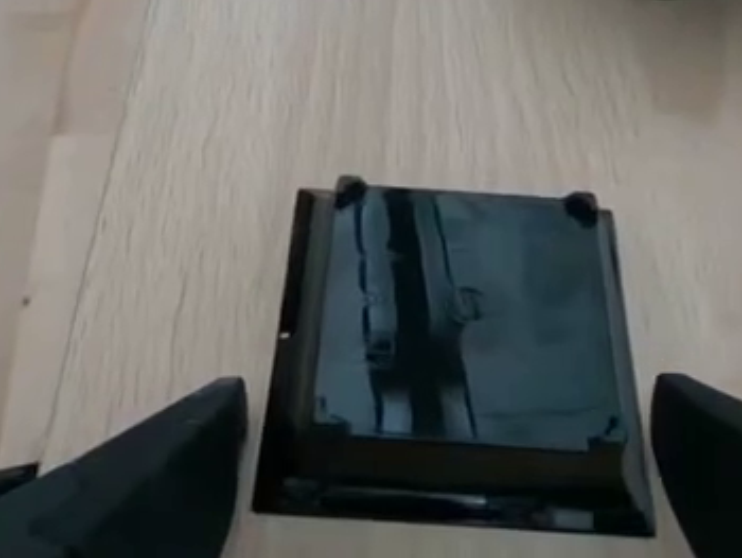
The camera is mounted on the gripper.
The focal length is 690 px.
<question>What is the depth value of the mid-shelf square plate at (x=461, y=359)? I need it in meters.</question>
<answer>0.103 meters</answer>
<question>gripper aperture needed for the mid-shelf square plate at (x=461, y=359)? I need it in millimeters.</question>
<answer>54 millimeters</answer>
